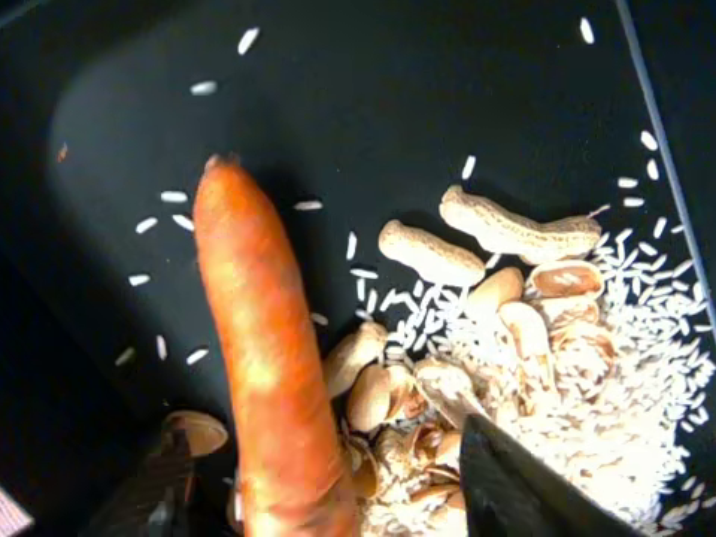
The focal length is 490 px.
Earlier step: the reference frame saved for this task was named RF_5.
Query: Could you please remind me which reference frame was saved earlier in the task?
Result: RF_5
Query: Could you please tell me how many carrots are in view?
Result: There is one carrot in view.
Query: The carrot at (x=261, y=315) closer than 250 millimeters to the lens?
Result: yes
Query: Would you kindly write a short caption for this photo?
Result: A carrot lies beside peanuts, empty shells and scattered white rice on a dark surface.
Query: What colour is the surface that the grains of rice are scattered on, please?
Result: Black
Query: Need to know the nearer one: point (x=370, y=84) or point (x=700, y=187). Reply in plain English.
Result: Closer: point (x=370, y=84)
